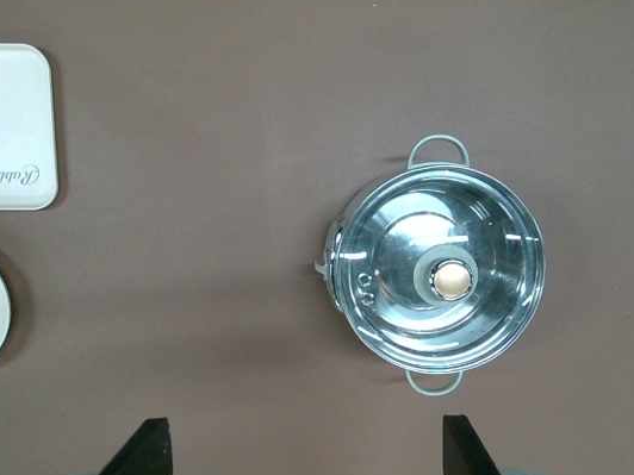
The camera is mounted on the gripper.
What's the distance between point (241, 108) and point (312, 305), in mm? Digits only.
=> 290
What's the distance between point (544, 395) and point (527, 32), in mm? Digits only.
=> 518
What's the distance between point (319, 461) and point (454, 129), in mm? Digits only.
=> 521
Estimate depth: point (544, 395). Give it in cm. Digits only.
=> 65.6
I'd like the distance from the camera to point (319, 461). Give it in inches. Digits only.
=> 26.5
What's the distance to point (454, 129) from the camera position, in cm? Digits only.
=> 63.6
